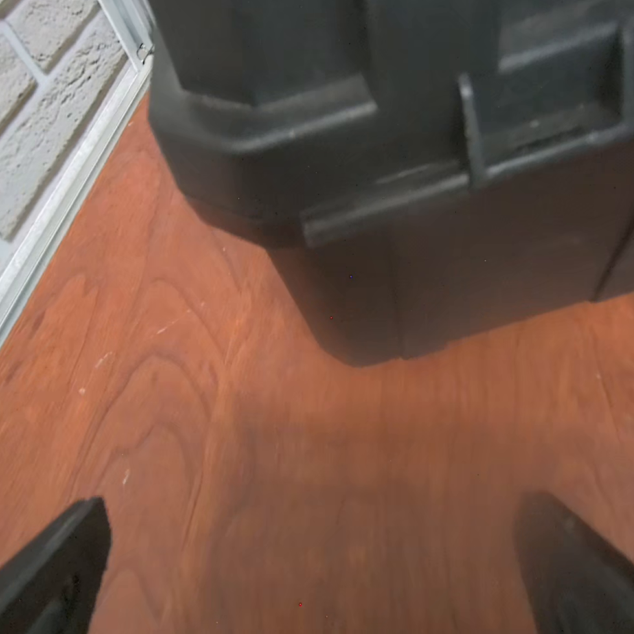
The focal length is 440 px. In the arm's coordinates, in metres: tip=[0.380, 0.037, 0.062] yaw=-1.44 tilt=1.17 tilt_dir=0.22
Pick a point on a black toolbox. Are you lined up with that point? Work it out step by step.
Black toolbox: pixel (443, 64)
Where the gripper would land, going straight down: (355, 553)
Gap right in the picture ≈ 0.036 m
Gap up in the picture ≈ 0.048 m
Picture right, in the arm's axes = (cos(yaw), sin(yaw)) = (cos(-1.44), sin(-1.44)) = (0.130, -0.991)
Picture up, in the arm's axes = (-sin(yaw), cos(yaw)) = (0.991, 0.130)
Move = gap right · picture right + gap up · picture up = 0.036 · (0.130, -0.991) + 0.048 · (0.991, 0.130) = (0.052, -0.029) m
Target = tip + move = (0.380, 0.037) + (0.052, -0.029) = (0.432, 0.008) m
Length of the move = √(0.052² + (-0.029)²) = 0.060 m
Lined up (within 0.02 m)? 0.060 ≥ 0.02, so no
